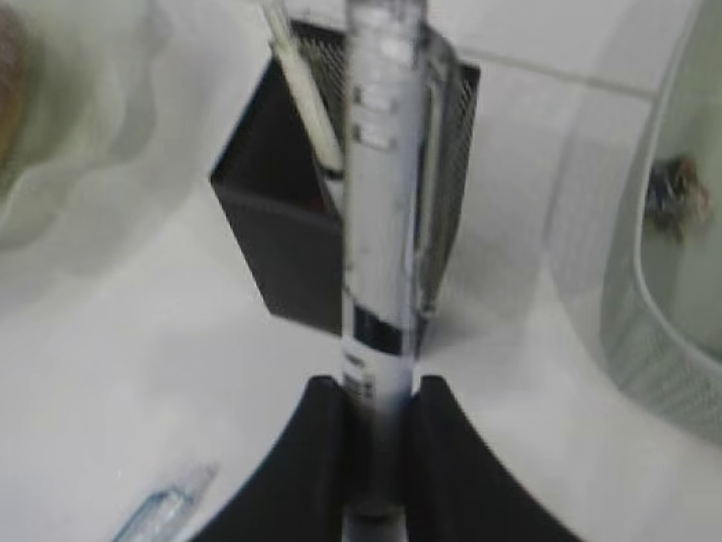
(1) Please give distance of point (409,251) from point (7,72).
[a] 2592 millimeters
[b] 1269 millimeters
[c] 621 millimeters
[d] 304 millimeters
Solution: [d] 304 millimeters
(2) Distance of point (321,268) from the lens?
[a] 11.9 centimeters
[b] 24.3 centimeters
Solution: [b] 24.3 centimeters
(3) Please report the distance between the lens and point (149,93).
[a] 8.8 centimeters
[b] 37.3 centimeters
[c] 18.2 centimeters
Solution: [b] 37.3 centimeters
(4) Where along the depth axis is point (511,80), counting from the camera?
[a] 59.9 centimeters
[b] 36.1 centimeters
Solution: [b] 36.1 centimeters
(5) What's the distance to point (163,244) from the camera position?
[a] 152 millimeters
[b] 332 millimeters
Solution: [b] 332 millimeters
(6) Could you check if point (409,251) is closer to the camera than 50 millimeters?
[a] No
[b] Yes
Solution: [a] No
